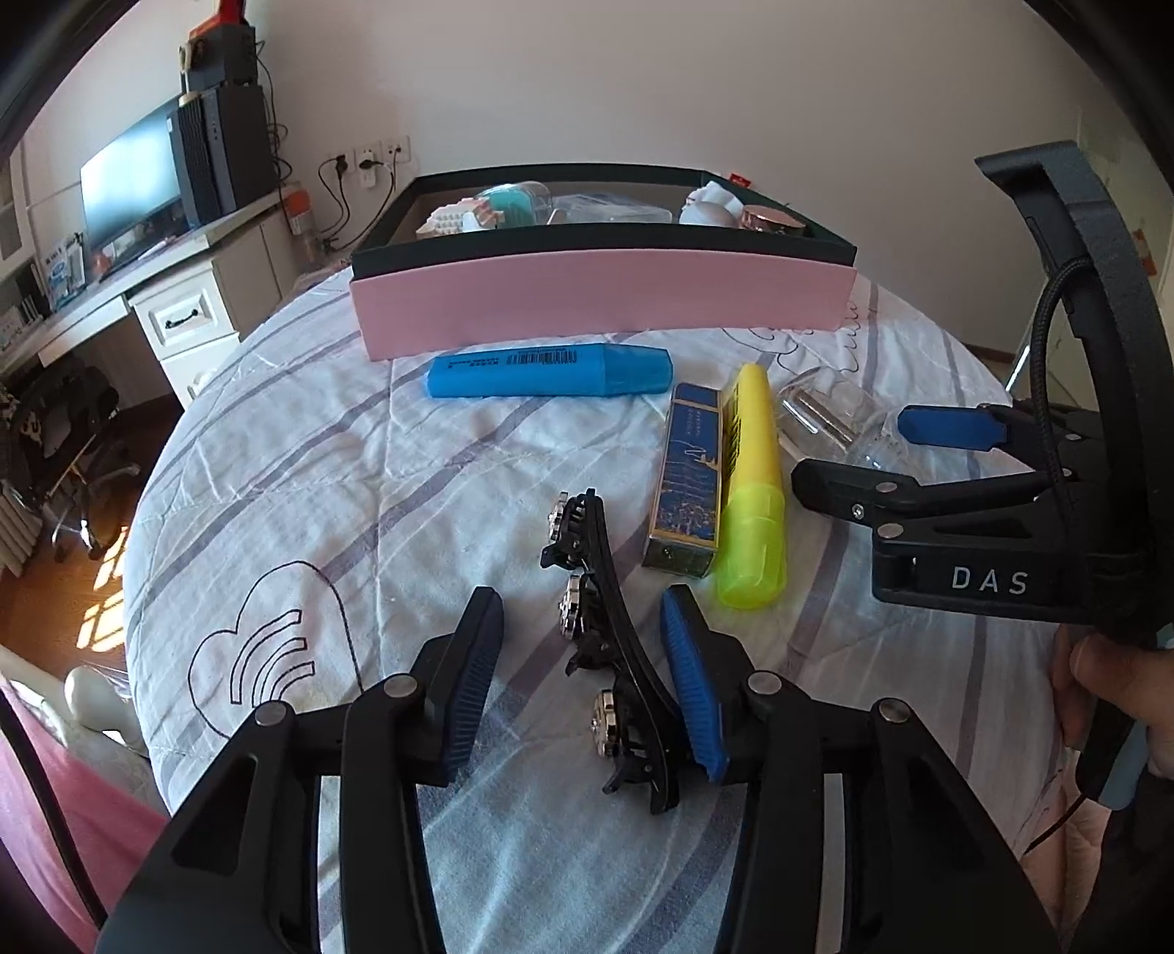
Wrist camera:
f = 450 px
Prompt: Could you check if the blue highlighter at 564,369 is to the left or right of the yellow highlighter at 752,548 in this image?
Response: left

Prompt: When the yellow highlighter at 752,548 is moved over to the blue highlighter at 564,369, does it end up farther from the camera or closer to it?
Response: farther

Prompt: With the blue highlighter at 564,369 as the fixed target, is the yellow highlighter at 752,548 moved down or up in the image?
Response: up

